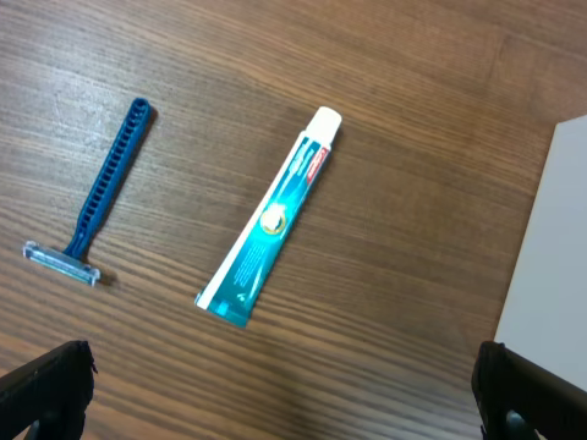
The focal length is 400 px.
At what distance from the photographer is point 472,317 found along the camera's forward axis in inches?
10.77

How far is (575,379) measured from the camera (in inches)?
8.04

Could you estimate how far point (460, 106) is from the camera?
27.4cm

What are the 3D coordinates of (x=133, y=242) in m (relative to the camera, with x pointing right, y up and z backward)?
(-0.099, -0.014, -0.242)

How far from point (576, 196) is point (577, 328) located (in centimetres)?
8.2

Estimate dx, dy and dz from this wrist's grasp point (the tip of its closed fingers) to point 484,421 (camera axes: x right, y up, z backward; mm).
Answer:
(47, -12, 4)

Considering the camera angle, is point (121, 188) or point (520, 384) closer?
point (520, 384)

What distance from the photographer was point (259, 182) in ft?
0.83

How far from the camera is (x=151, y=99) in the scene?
0.803 feet

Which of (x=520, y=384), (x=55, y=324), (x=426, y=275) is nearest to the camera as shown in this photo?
(x=520, y=384)

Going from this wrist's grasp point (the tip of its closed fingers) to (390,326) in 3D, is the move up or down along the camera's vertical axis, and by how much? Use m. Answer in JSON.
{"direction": "down", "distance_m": 0.037}

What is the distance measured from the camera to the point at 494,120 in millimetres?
278

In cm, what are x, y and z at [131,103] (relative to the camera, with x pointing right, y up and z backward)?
(-10.1, 7.2, -24.3)

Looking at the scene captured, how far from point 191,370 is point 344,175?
158mm

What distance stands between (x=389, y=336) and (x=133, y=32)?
25.5 cm

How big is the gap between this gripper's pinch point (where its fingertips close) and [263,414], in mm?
183

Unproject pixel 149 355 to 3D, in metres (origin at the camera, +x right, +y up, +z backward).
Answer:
(-0.089, -0.084, -0.243)

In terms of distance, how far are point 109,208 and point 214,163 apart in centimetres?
7.0

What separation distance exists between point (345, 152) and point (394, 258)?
78 millimetres

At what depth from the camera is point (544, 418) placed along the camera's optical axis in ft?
0.23

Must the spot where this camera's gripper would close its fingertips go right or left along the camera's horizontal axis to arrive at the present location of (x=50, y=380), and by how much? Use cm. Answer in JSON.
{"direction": "left", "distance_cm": 4.6}

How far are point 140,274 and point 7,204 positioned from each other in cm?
8.8

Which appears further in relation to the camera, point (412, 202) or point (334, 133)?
point (412, 202)

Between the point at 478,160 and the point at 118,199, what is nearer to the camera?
the point at 118,199

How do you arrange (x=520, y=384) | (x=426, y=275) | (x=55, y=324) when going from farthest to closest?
1. (x=426, y=275)
2. (x=55, y=324)
3. (x=520, y=384)

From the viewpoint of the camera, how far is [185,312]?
24.7cm

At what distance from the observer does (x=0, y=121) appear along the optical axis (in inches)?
9.15
